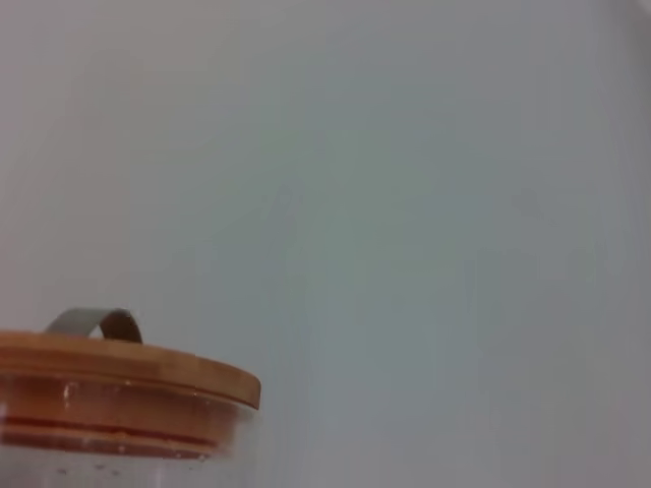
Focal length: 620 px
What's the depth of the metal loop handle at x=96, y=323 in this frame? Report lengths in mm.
283 mm
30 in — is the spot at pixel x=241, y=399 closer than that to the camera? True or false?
true
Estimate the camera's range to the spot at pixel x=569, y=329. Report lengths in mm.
470 mm
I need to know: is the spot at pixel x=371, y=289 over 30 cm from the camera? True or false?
true
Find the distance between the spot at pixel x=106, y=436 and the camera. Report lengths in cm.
23.8 cm
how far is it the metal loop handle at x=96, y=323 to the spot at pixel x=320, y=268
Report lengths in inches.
7.9 in
